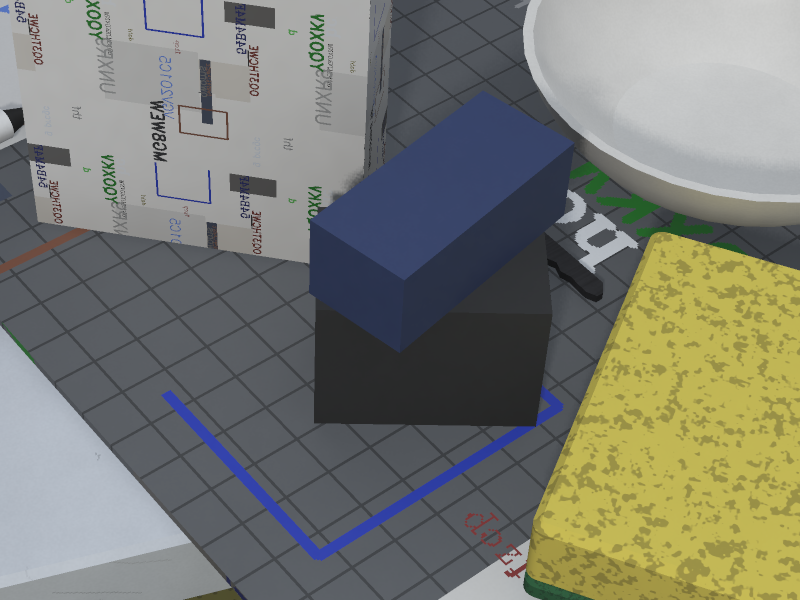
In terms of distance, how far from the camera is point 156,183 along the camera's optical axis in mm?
508

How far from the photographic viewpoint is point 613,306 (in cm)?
51.5

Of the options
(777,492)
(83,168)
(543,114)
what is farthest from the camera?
(543,114)

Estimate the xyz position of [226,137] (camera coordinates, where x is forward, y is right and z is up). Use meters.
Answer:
(0.492, -0.046, 0.043)

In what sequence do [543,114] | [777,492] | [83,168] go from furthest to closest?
1. [543,114]
2. [83,168]
3. [777,492]

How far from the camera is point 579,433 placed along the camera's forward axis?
1.464 feet

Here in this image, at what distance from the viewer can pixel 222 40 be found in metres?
0.468

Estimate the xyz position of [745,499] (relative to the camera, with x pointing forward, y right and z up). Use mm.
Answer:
(434, 81, -47)

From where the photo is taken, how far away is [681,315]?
475 mm

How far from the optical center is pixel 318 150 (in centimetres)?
48.9

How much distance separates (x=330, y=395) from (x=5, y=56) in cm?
18.0

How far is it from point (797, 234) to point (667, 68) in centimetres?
7.6

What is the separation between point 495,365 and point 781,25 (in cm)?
18.4

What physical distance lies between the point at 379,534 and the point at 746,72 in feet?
0.699

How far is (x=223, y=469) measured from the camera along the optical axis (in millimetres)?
469

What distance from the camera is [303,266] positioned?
0.520 m

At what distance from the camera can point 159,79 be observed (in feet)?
1.578

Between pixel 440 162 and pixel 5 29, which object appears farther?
pixel 5 29

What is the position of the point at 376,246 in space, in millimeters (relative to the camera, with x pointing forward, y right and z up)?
(431, -5, 12)

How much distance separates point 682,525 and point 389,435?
8.7 centimetres

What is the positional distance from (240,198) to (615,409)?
0.405ft

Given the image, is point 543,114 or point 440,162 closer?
point 440,162
